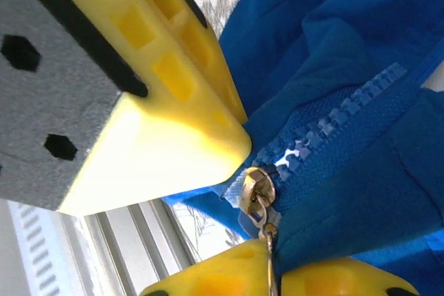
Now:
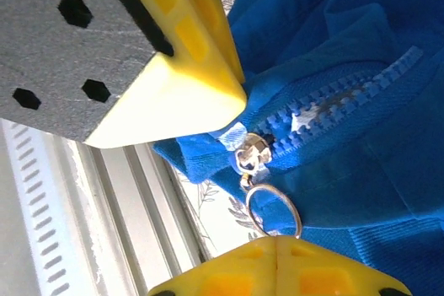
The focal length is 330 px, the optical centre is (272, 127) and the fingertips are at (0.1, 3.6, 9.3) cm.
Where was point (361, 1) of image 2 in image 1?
[338, 30]
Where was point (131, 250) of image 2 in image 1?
[131, 289]
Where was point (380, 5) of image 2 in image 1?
[357, 31]
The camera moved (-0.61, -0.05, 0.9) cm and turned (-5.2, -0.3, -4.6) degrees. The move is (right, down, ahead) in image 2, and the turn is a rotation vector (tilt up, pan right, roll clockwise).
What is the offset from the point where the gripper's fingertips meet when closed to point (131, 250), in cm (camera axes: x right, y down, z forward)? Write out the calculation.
Match in image 1: (131, 289)
Lens distortion: small
Without the rotation = (131, 289) rotated by (5.2, 0.3, 4.6) degrees = (127, 242)
Disparity in y = 242 − 250 = -8 px, too small to triangulate
Depth by eye ≈ 23.7 cm
Right of the camera = (x − centre x) × depth ÷ focal length = (131 − 272) × 23.7 ÷ 330 = -10.1 cm
Down from the camera = (y − centre y) × depth ÷ focal length = (250 − 127) × 23.7 ÷ 330 = 8.8 cm
From the fingertips = (right, down, depth) − fingertips = (-10.1, 8.8, 23.7) − (0.1, 3.6, 9.3) = (-10.2, 5.2, 14.4) cm
Is that point where the fingertips would close? no
